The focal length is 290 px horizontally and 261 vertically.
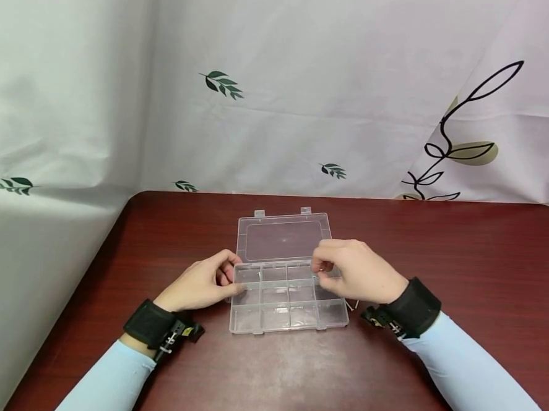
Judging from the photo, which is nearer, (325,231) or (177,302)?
(177,302)

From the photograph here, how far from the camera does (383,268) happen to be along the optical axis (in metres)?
0.373

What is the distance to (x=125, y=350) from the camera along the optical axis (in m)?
0.401

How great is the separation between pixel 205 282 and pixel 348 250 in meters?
0.238

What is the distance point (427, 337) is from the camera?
1.108 feet

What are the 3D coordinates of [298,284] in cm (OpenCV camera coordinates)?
(4.5, 16.0, 52.0)

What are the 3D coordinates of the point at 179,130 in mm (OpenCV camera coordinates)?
(-171, -152, 538)

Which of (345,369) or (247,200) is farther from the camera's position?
(247,200)

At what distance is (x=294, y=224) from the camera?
62.3cm

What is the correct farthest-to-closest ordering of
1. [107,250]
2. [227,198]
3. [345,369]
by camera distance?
[227,198], [107,250], [345,369]

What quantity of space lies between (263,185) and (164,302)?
0.338 metres

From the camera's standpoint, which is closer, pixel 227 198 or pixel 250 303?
pixel 250 303

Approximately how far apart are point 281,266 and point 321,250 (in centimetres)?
15.4

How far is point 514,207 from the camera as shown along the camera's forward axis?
614 mm

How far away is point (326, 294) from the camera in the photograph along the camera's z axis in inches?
20.11

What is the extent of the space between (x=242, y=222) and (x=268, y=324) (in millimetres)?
241

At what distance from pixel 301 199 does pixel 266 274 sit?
0.715 ft

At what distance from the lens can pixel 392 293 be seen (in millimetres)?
363

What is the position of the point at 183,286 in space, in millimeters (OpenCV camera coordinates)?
(-141, 141, 459)

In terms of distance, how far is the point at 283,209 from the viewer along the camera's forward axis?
0.652 metres

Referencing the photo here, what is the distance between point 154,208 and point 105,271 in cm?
17.4

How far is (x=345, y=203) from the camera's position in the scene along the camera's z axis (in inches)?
25.78

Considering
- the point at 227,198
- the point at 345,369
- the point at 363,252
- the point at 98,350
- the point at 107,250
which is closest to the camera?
the point at 363,252
